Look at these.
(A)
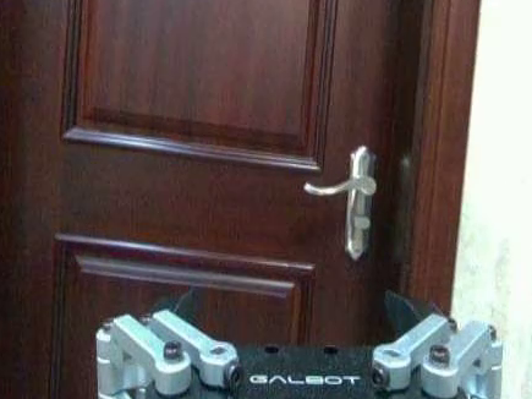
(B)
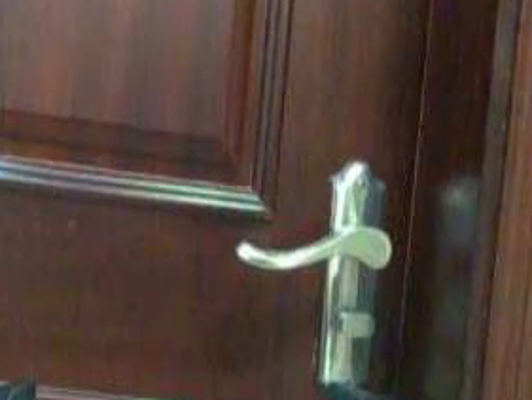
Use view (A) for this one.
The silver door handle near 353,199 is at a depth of 0.68 meters.
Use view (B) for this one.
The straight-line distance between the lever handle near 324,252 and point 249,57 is 0.13 meters.
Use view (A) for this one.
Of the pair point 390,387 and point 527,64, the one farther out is point 527,64.
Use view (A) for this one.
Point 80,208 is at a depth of 0.68 meters.
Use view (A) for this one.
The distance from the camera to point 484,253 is 0.61 meters.
